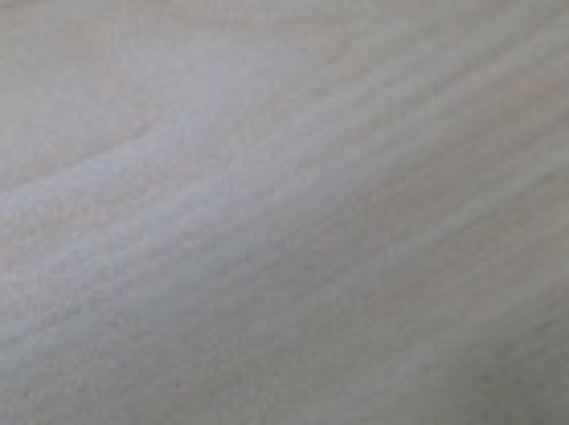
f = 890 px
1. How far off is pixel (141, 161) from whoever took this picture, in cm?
Its depth is about 11.9 centimeters.
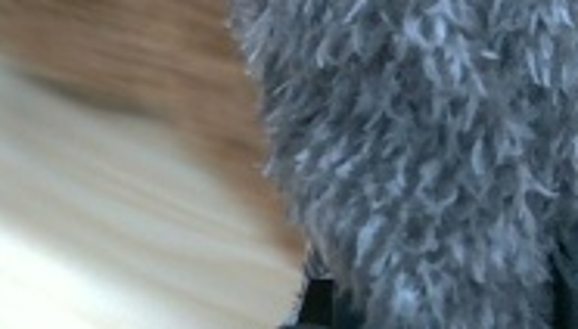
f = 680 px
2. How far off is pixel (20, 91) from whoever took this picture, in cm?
Its depth is about 25.4 centimeters.
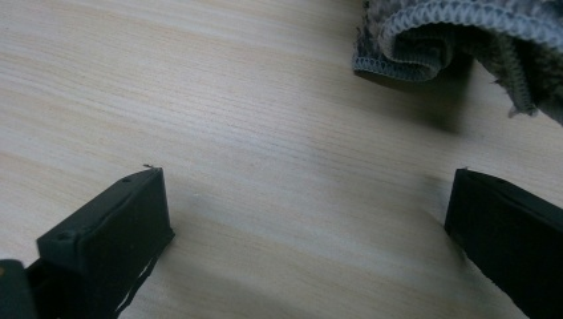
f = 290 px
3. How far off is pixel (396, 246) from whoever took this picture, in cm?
Its depth is about 9.6 centimeters.
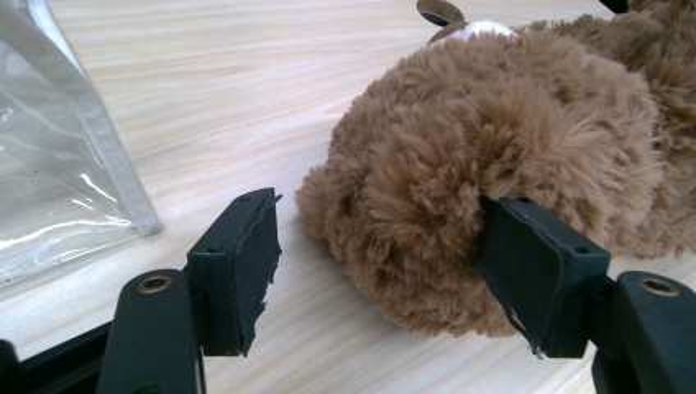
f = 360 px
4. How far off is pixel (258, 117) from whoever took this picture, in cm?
Its depth is about 23.3 centimeters.
